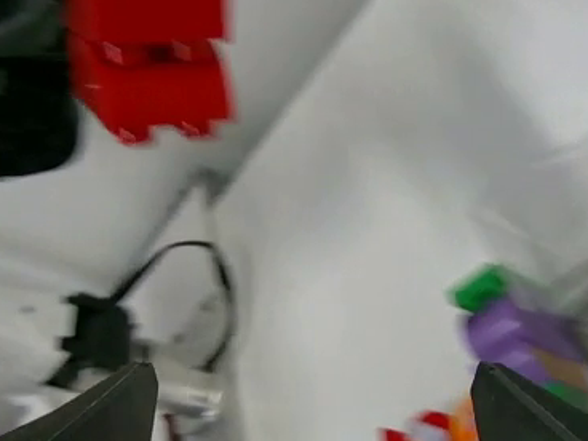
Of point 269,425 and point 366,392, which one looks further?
point 269,425

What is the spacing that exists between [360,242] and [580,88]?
0.691ft

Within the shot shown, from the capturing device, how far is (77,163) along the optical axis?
86.6 cm

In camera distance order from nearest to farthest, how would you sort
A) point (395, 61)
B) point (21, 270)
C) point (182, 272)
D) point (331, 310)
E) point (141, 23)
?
point (141, 23), point (331, 310), point (395, 61), point (182, 272), point (21, 270)

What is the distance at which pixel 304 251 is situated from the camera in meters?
0.602

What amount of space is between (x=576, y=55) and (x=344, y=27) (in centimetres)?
41.6

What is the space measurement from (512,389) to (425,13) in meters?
0.525

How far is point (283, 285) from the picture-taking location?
609 millimetres

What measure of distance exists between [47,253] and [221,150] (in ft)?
1.023

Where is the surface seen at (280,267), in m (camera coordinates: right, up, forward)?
(-0.013, -0.048, 0.626)

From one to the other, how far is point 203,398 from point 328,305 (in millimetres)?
166

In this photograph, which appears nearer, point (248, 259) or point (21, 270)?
point (248, 259)

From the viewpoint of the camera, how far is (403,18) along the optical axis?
617 millimetres

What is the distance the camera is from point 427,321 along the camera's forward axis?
1.435 ft

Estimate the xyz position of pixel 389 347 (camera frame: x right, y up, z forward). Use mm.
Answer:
(71, -94, 458)

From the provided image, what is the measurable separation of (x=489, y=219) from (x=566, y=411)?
1.111ft

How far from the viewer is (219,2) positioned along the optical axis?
148 mm

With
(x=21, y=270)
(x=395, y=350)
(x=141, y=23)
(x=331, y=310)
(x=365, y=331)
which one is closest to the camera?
(x=141, y=23)

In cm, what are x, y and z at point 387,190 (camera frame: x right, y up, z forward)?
(7.9, 2.4, 53.3)

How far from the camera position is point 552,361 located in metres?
0.300

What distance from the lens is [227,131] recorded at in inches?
34.27

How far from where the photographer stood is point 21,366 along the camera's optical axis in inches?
20.53

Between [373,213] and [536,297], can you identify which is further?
[373,213]
